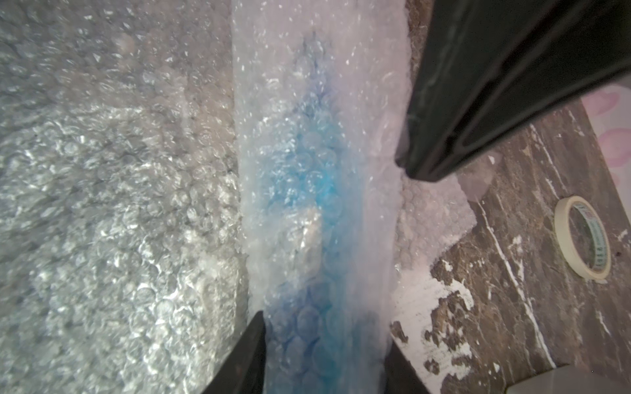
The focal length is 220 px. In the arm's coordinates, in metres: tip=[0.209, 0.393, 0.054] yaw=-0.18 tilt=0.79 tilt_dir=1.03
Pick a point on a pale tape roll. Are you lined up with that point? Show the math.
Pale tape roll: at (575, 201)
Spot straight below the gripper: (288, 303)
Error right in the image ≈ 0.356 m
Error up in the image ≈ 0.093 m
Image right, in the arm's axes = (cos(yaw), sin(yaw)) = (cos(-0.18), sin(-0.18)) = (0.984, -0.179)
Image up, in the arm's axes = (-sin(yaw), cos(yaw)) = (0.179, 0.984)
Move = error right · image right + error up · image up = 0.356 · (0.984, -0.179) + 0.093 · (0.179, 0.984) = (0.367, 0.028) m
New position = tip + move = (0.209, 0.393) + (0.367, 0.028) = (0.576, 0.421) m
Length of the move = √(0.367² + 0.028²) = 0.368 m
Lined up (within 0.02 m)? 0.368 ≥ 0.02, so no
